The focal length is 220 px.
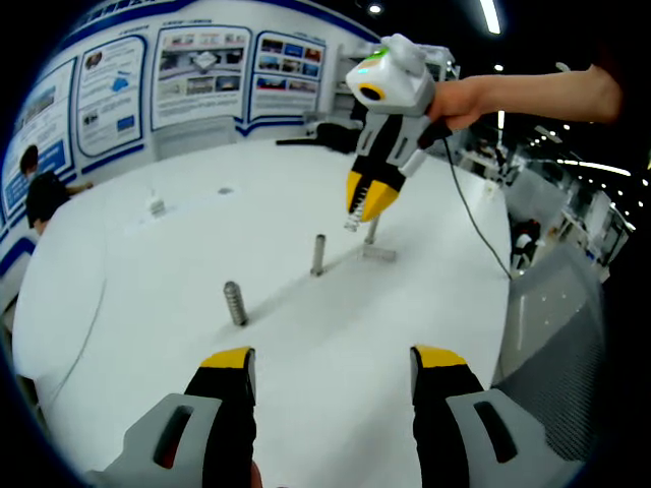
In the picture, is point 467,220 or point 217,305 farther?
point 467,220

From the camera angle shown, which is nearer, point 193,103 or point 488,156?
point 193,103

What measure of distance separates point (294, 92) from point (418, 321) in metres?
2.642

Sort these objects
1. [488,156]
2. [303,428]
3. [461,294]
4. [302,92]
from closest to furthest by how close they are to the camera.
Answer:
1. [303,428]
2. [461,294]
3. [302,92]
4. [488,156]

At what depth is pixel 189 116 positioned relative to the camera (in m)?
1.384

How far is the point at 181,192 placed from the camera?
429mm

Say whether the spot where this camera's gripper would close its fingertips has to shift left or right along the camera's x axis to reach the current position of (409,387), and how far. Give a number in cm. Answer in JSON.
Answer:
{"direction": "right", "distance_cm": 7.5}

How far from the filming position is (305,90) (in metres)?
2.075

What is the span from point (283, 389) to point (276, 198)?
37.5 centimetres

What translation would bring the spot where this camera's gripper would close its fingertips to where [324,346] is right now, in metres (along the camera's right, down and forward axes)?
(-0.008, 0.039, 0.085)

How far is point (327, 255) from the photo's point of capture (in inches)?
12.39

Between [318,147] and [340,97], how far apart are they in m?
2.277

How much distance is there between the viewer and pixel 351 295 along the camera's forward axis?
260 millimetres

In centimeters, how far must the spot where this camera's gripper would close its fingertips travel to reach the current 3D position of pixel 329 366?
8.6

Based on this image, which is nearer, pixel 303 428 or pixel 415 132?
pixel 303 428

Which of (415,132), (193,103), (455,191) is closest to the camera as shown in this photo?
(415,132)

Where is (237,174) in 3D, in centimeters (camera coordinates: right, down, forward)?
(-26.1, -21.1, 54.8)

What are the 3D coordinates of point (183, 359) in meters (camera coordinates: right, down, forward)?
(-0.144, 0.109, 0.156)

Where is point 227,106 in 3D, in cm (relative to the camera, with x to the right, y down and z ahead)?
(-99.6, -139.2, 159.5)

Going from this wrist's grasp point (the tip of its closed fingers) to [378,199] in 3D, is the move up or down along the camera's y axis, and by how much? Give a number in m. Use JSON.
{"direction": "up", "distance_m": 0.109}

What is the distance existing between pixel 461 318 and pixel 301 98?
8.900 ft

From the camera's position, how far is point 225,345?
181 mm

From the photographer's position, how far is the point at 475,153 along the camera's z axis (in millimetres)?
4325

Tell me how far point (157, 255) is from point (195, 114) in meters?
1.958

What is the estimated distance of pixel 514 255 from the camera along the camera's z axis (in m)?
0.760

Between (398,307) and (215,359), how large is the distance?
0.222 metres

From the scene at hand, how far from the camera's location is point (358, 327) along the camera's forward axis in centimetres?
22.2
